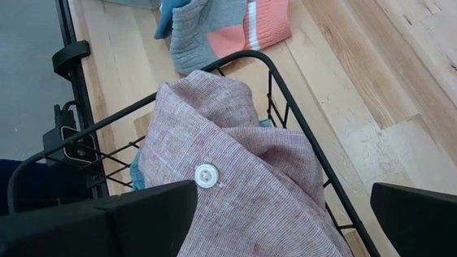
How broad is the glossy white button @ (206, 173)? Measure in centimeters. 1.3 cm
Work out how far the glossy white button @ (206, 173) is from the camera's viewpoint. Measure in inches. 5.6 in
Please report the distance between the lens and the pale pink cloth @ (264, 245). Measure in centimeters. 14.9 cm
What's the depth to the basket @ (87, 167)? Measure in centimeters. 31.3 cm
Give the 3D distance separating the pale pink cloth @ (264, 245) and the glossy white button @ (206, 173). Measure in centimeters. 5.2 cm
